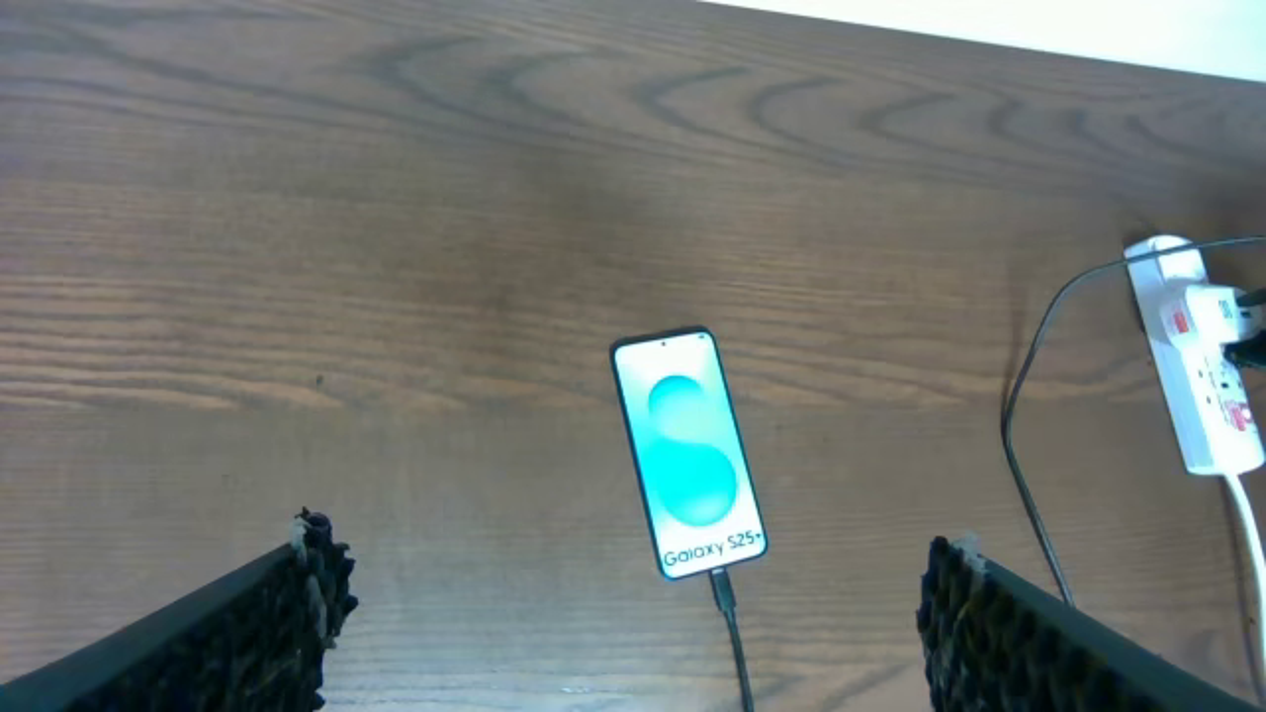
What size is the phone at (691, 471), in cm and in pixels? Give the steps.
True size ≈ 15.8 cm
Edge pixels: (656, 334), (716, 565)
Size in the image = √((716 − 656)² + (565 − 334)²) = 239 px
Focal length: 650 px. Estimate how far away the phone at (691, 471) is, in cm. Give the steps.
Distance = focal length × true size / size in the image = 650 × 15.8 / 239 = 43.0 cm
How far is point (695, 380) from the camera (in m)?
0.440
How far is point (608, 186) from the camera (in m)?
0.477
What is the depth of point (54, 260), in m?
0.383
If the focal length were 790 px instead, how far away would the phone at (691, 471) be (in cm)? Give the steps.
Distance = focal length × true size / size in the image = 790 × 15.8 / 239 = 52.2 cm
